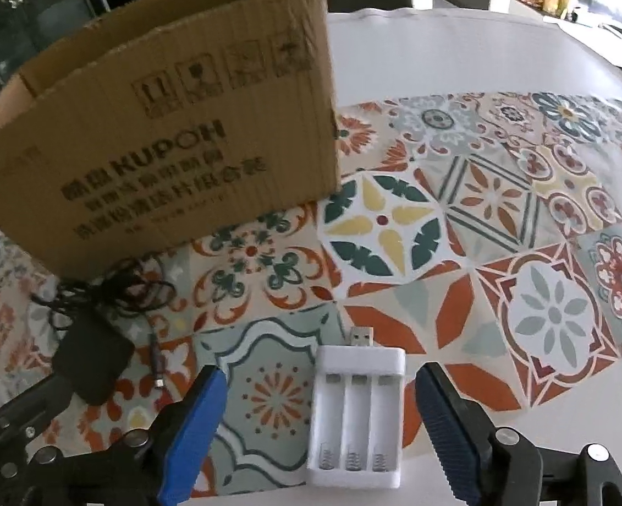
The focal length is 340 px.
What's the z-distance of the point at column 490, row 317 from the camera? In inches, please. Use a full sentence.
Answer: The point at column 490, row 317 sits 7.2 inches from the camera.
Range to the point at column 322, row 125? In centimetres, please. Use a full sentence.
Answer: The point at column 322, row 125 has a depth from the camera of 18.3 centimetres.
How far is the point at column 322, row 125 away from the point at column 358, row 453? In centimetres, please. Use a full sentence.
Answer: Measured point to point, the point at column 322, row 125 and the point at column 358, row 453 are 17.5 centimetres apart.
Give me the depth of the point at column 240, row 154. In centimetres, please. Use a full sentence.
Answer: The point at column 240, row 154 is at a depth of 18.5 centimetres.
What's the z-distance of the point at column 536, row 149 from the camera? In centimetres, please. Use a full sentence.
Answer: Seen from the camera, the point at column 536, row 149 lies at a depth of 25.6 centimetres.
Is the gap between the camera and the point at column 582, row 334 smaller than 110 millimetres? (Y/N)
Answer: N
